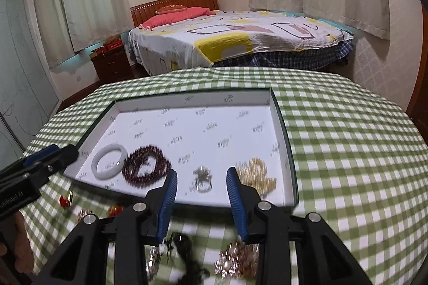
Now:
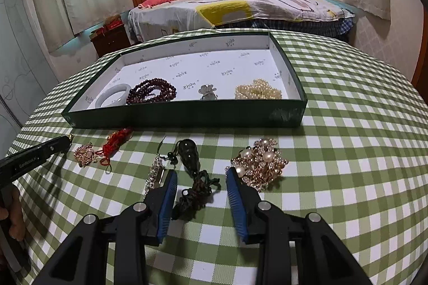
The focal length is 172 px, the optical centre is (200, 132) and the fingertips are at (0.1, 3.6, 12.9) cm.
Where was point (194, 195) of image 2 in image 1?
[187, 276]
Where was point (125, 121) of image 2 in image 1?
[122, 197]
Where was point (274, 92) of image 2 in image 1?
[269, 182]
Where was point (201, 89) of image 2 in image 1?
[195, 172]
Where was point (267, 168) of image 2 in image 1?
[250, 267]
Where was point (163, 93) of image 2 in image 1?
[158, 168]
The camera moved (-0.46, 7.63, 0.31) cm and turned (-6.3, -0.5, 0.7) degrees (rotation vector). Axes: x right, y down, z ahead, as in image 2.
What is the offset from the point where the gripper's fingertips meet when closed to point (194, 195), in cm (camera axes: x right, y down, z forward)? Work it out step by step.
In image 1: (187, 276)
Lens distortion: too large to triangulate
Estimated depth ≈ 11.9 cm
Right of the camera ≈ -0.4 cm
Down from the camera ≈ 4.6 cm
Offset = (right, down, depth) - fingertips = (-0.4, 4.6, 11.9) - (0.1, 3.6, 12.9) = (-0.5, 1.0, -1.0) cm
Would the fingertips close on that exact spot? yes
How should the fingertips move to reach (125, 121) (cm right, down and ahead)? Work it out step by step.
In image 1: (122, 197)
Lens distortion: too large to triangulate
Estimated depth ≈ 19.2 cm
Right of the camera ≈ -9.0 cm
Down from the camera ≈ -1.3 cm
Offset = (right, down, depth) - fingertips = (-9.0, -1.3, 19.2) - (0.1, 3.6, 12.9) = (-9.1, -4.9, 6.3) cm
Would the fingertips close on that exact spot? no
